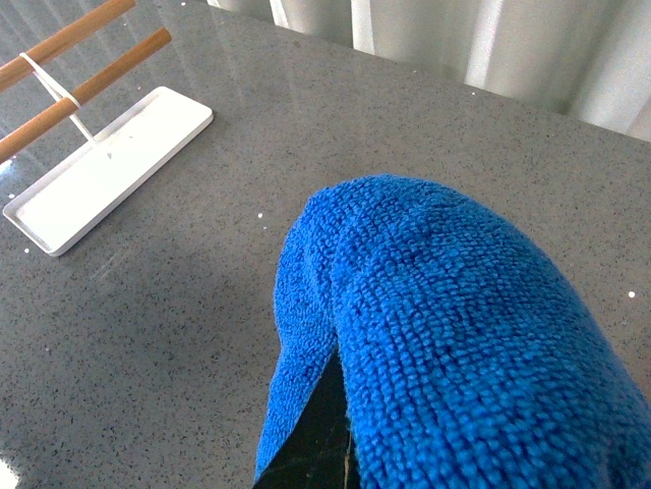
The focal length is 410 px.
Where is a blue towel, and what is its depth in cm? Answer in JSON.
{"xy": [484, 379], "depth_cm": 6.0}
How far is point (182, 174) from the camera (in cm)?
47.4
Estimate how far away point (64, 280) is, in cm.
41.5
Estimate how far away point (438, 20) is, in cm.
49.9
